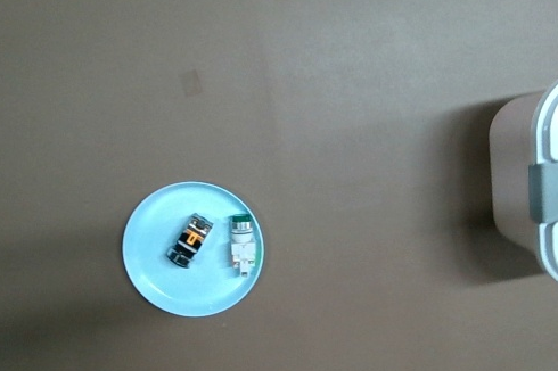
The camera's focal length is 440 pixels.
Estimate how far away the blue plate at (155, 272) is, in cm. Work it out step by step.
True span ≈ 18.9 cm
Edges: (122, 249), (264, 249)
Span in the image = 264 − 122 = 142 px
Depth = focal length × true span ÷ span in the image = 440 × 18.9 ÷ 142 = 58.6 cm
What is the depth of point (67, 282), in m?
0.602
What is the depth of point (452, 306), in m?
0.642
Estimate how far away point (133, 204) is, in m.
0.587
